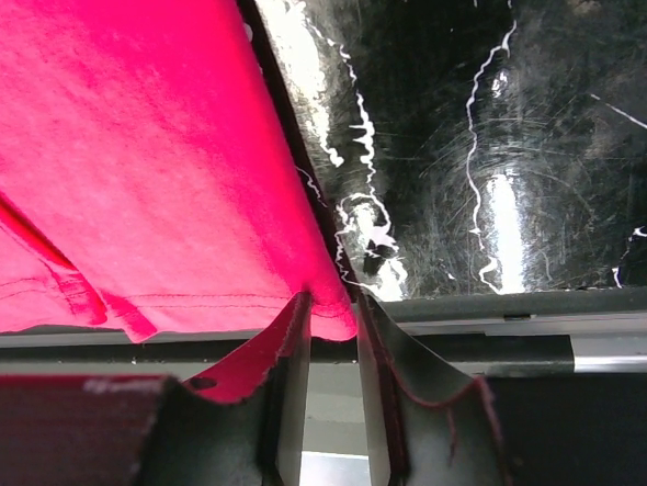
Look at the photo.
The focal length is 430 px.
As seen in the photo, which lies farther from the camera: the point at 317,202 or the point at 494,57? The point at 317,202 is further.
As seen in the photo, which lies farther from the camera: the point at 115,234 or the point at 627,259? The point at 115,234 is further.
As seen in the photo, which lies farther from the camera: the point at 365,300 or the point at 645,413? The point at 365,300 is further.
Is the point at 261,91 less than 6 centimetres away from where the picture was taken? no
